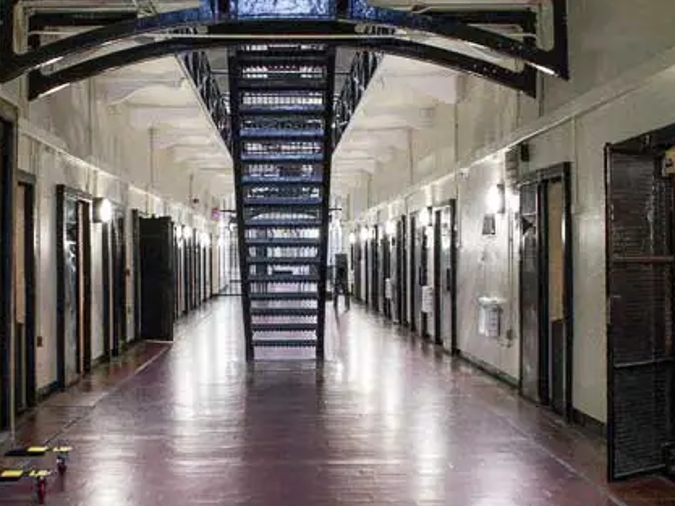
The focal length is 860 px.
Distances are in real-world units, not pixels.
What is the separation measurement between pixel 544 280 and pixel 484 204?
2.15 m

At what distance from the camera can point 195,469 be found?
5.48m

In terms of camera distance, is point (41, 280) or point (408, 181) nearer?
point (41, 280)

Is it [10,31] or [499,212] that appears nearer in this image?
[10,31]

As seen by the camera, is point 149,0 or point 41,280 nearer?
point 149,0

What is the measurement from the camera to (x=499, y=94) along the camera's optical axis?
916cm

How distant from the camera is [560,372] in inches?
302

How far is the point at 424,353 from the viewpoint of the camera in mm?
12209

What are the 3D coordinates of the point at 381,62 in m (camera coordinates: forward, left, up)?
(9.35, -0.47, 2.08)

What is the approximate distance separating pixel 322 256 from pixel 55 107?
3636 millimetres

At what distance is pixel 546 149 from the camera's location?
771cm

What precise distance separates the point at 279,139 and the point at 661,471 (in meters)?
5.84

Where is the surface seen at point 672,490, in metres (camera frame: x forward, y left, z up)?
(5.17, -1.94, -1.38)

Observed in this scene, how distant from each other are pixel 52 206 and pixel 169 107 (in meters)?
4.45

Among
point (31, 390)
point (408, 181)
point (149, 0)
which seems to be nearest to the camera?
point (149, 0)

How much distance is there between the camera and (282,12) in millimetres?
6278

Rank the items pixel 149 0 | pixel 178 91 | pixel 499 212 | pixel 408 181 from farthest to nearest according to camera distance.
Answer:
pixel 408 181, pixel 178 91, pixel 499 212, pixel 149 0

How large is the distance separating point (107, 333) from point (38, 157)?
407 centimetres

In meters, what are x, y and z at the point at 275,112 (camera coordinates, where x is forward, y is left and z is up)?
(9.65, 0.70, 1.59)

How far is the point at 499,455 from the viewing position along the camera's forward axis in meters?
6.02

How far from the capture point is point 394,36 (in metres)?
7.44

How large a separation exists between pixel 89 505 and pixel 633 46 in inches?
176

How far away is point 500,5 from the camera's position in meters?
7.58
